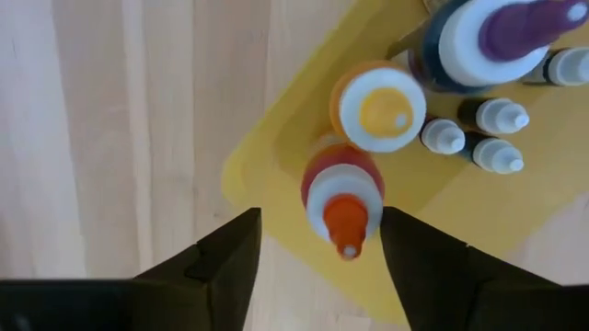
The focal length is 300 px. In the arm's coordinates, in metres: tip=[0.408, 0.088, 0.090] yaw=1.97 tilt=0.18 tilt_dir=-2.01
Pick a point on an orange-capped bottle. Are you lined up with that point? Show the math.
Orange-capped bottle: at (342, 199)
Going straight down, the gripper lands at: (324, 220)
Gap right in the image ≈ 0.007 m
Gap up in the image ≈ 0.010 m
Image right, in the arm's axes = (cos(yaw), sin(yaw)) = (cos(1.97), sin(1.97)) = (-0.389, 0.921)
Image up, in the arm's axes = (-sin(yaw), cos(yaw)) = (-0.921, -0.389)
Move = gap right × image right + gap up × image up = 0.007 × (-0.389, 0.921) + 0.010 × (-0.921, -0.389) = (-0.012, 0.003) m
Goal = tip + move = (0.408, 0.088) + (-0.012, 0.003) = (0.396, 0.091) m
Distance to move = √((-0.012)² + 0.003²) = 0.012 m
Lined up (within 0.02 m)? 0.012 < 0.02, so yes
